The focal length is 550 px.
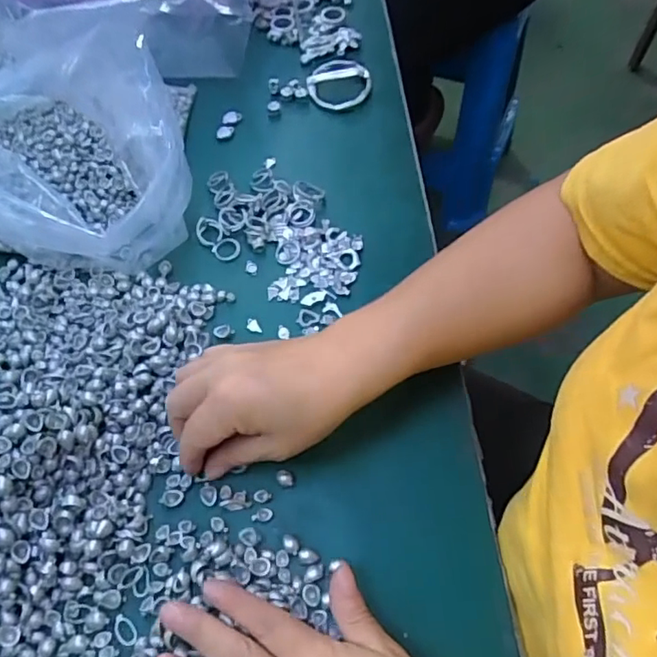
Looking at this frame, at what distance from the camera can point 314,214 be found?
17.66 inches

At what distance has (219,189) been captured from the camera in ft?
1.517

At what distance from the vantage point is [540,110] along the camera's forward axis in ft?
4.588

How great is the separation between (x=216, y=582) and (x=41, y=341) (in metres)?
0.211

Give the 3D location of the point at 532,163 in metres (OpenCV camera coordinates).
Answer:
(0.519, -0.419, 1.424)

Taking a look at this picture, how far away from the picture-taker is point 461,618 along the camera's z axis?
0.305 meters

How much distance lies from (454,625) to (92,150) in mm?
416

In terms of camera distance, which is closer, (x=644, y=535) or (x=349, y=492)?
(x=644, y=535)

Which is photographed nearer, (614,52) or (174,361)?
(174,361)

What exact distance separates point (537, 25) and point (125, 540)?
1.402m

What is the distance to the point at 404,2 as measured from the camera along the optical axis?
0.817 m

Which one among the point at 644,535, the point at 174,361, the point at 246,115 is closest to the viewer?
the point at 644,535

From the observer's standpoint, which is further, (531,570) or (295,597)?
(295,597)

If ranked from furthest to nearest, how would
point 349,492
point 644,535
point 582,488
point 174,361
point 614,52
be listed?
point 614,52 → point 174,361 → point 349,492 → point 582,488 → point 644,535

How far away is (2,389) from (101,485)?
88mm

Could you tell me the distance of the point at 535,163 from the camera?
1423 mm

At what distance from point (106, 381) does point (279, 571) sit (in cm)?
16.8

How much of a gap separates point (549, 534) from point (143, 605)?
0.737 feet

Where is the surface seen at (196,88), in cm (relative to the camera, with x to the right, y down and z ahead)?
(-12.6, -22.7, 52.3)

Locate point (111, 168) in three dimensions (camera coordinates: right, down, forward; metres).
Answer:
(-0.170, -0.125, 0.429)

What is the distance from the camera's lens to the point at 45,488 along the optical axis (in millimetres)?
323

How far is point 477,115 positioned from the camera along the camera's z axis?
106.3 centimetres

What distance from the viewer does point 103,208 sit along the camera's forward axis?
0.427m
